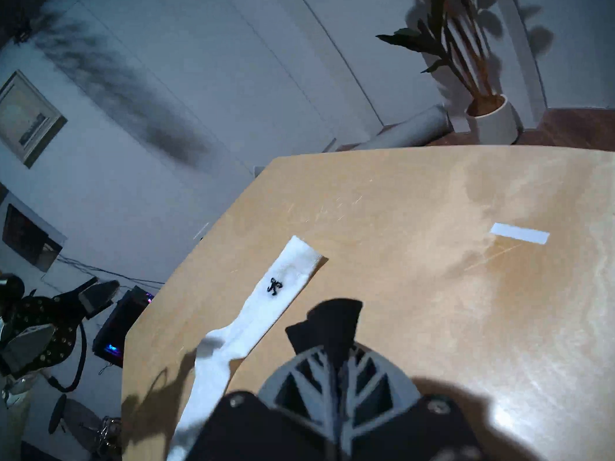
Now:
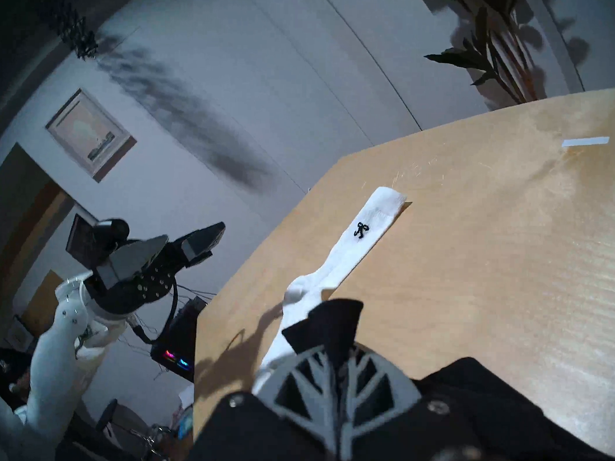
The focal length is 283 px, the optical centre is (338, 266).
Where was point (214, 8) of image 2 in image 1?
out of view
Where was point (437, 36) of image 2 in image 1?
[391, 13]
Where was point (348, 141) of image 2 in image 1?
[296, 116]
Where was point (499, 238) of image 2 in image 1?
[401, 352]
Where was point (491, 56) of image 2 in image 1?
[445, 41]
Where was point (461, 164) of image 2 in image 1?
[382, 221]
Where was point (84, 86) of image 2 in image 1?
[19, 68]
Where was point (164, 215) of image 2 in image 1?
[96, 199]
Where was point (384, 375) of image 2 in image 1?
on the gripper
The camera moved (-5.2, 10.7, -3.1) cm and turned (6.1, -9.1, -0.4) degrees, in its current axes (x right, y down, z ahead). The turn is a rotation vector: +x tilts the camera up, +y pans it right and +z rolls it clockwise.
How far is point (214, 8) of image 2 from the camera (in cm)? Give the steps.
In image 1: out of view, so can't triangulate
Depth by eye: about 176.5 cm
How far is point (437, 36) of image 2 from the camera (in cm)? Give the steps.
In image 1: (391, 13)
Lens distortion: too large to triangulate
Depth by eye: about 148.0 cm
